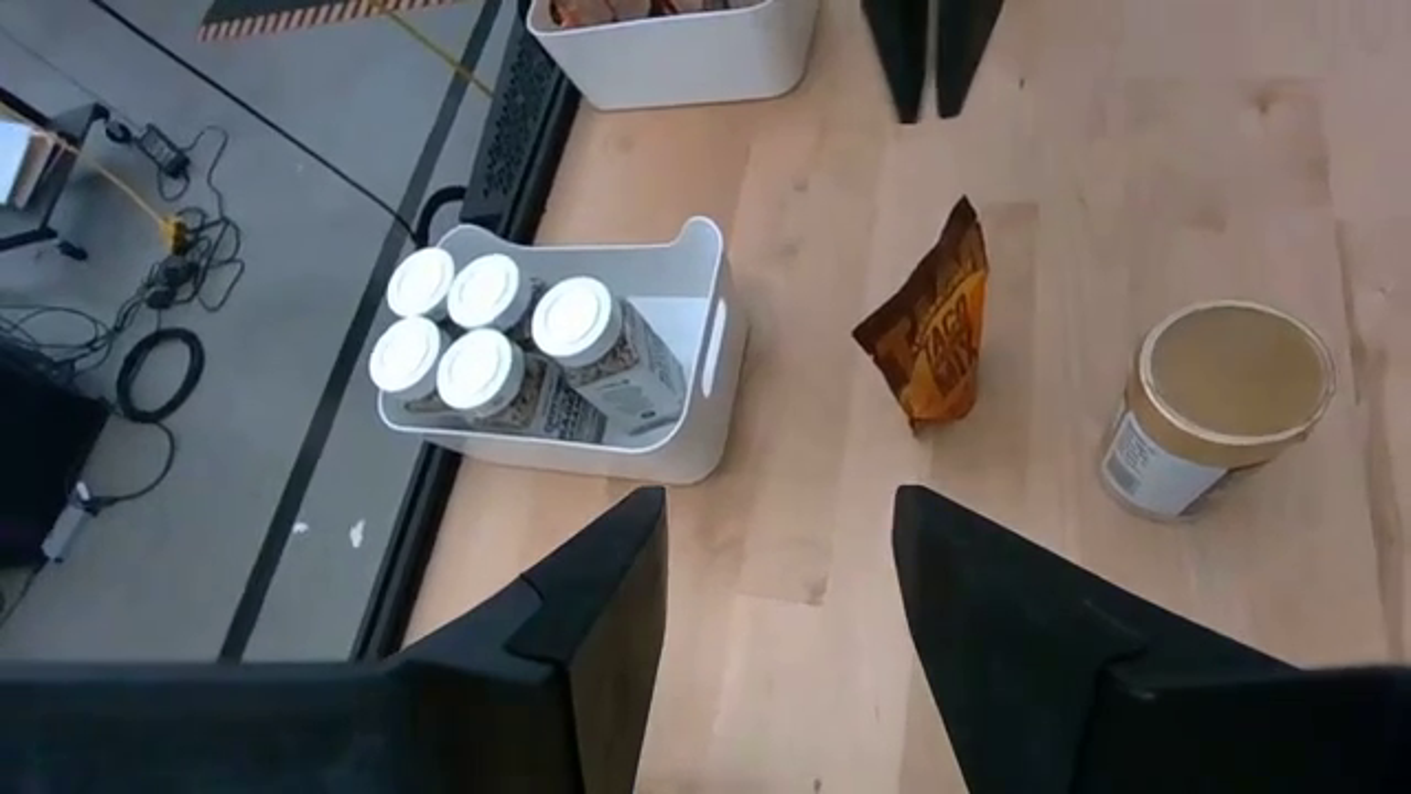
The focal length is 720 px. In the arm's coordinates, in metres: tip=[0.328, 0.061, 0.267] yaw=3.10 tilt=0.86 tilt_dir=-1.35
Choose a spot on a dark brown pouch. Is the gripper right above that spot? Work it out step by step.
Dark brown pouch: at (933, 331)
Going straight down, the gripper lands at: (900, 692)
Error right in the picture ≈ 0.037 m
Error up in the picture ≈ 0.141 m
Picture right, in the arm's axes = (cos(yaw), sin(yaw)) = (cos(3.10), sin(3.10)) = (-0.999, 0.042)
Picture up, in the arm's axes = (-sin(yaw), cos(yaw)) = (-0.042, -0.999)
Move = error right × picture right + error up × picture up = 0.037 × (-0.999, 0.042) + 0.141 × (-0.042, -0.999) = (-0.043, -0.139) m
Goal = tip + move = (0.328, 0.061) + (-0.043, -0.139) = (0.285, -0.078) m
Length of the move = √((-0.043)² + (-0.139)²) = 0.145 m
Lined up (within 0.02 m)? 0.145 ≥ 0.02, so no
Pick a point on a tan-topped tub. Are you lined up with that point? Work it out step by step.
Tan-topped tub: at (1213, 409)
Going straight down, the gripper lands at: (900, 692)
Error right in the picture ≈ 0.124 m
Error up in the picture ≈ 0.078 m
Picture right, in the arm's axes = (cos(yaw), sin(yaw)) = (cos(3.10), sin(3.10)) = (-0.999, 0.042)
Picture up, in the arm's axes = (-sin(yaw), cos(yaw)) = (-0.042, -0.999)
Move = error right × picture right + error up × picture up = 0.124 × (-0.999, 0.042) + 0.078 × (-0.042, -0.999) = (-0.127, -0.073) m
Goal = tip + move = (0.328, 0.061) + (-0.127, -0.073) = (0.201, -0.012) m
Length of the move = √((-0.127)² + (-0.073)²) = 0.146 m
Lined up (within 0.02 m)? 0.146 ≥ 0.02, so no
